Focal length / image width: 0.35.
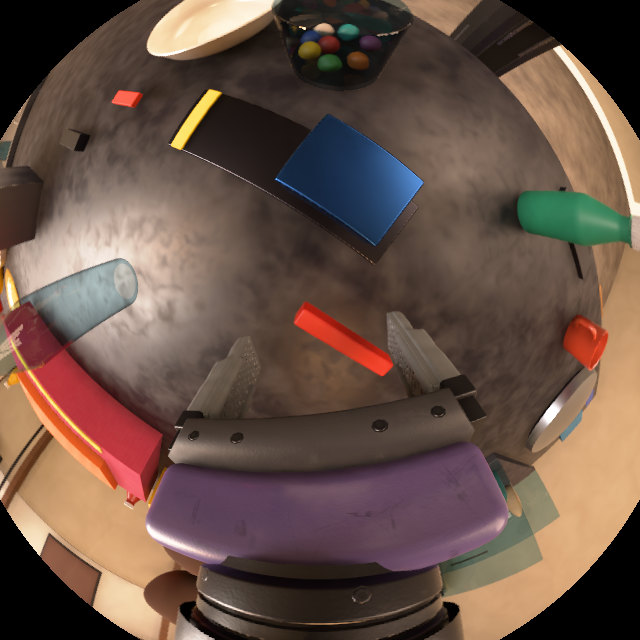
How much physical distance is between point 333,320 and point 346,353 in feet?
0.09

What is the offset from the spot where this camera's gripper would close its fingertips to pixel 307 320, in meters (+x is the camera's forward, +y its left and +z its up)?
(0.006, 0.009, 0.015)

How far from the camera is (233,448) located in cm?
5.5

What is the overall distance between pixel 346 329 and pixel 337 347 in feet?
0.06

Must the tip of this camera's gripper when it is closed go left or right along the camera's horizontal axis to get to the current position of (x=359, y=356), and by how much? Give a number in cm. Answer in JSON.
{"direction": "right", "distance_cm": 3.1}

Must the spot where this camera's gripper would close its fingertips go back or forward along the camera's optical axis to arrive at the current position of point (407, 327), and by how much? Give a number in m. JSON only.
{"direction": "back", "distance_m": 0.033}

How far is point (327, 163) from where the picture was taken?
113mm

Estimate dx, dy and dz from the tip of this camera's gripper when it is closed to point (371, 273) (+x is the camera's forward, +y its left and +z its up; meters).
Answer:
(0.070, -0.054, 0.064)

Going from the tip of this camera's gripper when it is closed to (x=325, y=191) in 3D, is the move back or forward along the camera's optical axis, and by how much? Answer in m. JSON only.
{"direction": "back", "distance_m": 0.032}

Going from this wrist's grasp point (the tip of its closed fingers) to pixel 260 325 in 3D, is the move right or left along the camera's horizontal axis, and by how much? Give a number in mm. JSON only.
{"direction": "left", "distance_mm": 68}

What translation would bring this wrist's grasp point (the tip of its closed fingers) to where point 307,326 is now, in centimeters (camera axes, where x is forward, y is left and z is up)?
(0.8, 0.9, 1.1)

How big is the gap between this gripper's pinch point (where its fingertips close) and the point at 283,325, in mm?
103

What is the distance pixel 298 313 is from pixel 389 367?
8.8 cm

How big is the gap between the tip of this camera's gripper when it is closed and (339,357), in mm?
118

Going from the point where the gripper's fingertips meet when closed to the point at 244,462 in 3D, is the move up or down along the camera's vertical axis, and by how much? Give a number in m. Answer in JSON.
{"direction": "down", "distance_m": 0.024}

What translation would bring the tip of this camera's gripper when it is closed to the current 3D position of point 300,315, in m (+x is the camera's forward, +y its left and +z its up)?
(0.005, 0.014, 0.019)

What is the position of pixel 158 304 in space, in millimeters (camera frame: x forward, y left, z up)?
(236, 212, 20)

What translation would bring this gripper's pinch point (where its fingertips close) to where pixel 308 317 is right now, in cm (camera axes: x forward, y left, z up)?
(0.5, 0.8, 1.7)

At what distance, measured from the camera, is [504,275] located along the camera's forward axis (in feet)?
0.71

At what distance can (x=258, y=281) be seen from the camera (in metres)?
0.23
